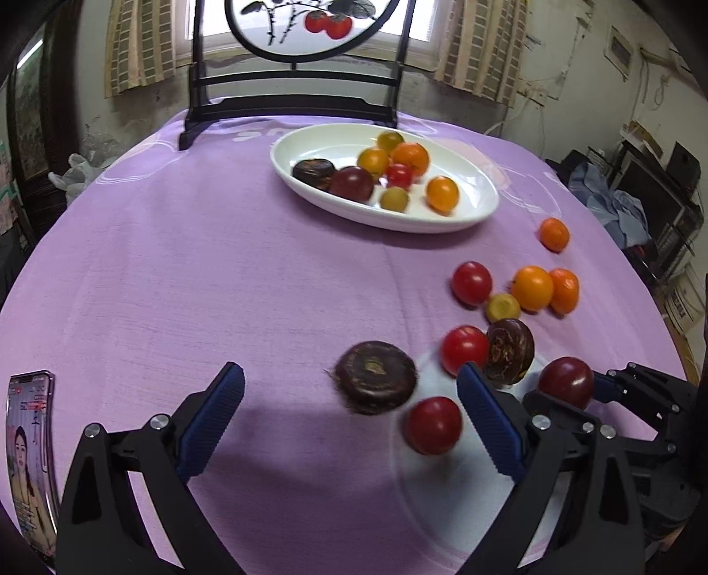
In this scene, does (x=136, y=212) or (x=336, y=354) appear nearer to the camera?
(x=336, y=354)

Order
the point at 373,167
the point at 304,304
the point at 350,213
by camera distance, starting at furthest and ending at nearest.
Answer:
the point at 373,167 > the point at 350,213 > the point at 304,304

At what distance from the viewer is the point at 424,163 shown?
0.273 meters

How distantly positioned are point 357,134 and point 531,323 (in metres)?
0.328

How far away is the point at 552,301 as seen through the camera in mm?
193

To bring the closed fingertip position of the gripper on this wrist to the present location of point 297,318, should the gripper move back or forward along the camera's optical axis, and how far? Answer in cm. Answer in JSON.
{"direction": "forward", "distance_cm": 3.4}

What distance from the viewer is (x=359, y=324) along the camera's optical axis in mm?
168

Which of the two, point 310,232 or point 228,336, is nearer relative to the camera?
point 228,336

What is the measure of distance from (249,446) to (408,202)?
22.2 centimetres

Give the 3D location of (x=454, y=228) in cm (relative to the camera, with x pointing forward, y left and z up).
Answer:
(21.3, -8.8, 5.3)

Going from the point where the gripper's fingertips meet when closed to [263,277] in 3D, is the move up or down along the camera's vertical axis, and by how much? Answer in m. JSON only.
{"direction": "up", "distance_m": 0.044}

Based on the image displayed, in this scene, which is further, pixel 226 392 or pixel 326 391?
pixel 326 391

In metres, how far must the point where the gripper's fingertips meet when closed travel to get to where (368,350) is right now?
0.014

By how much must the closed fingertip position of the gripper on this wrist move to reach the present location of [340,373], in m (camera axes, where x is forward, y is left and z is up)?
(0.001, 0.005, -0.006)

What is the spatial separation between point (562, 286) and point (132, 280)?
352mm

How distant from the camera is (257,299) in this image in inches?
6.66

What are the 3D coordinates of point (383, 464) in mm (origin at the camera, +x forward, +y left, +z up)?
(116, -17, -87)

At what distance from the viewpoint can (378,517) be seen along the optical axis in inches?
3.81

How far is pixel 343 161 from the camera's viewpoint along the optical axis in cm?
30.9

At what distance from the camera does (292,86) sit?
804 millimetres

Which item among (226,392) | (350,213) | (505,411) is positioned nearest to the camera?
(505,411)

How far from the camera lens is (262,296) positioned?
0.562ft

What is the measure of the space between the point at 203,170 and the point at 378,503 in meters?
0.353

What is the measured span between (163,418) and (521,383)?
20.0cm

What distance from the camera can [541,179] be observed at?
16.03 inches

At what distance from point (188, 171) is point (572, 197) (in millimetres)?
676

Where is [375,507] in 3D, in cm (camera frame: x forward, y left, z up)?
(10.0, -1.2, -10.4)
